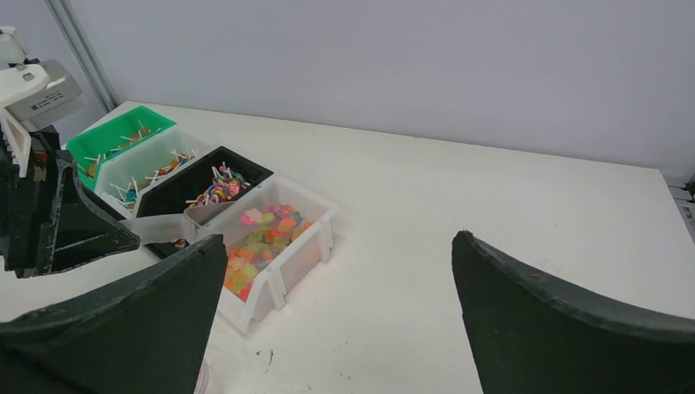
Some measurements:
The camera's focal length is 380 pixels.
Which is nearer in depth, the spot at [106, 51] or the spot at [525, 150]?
spot at [525, 150]
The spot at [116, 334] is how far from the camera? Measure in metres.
0.076
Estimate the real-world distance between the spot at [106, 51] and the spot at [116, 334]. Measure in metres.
0.938
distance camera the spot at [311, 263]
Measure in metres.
0.501
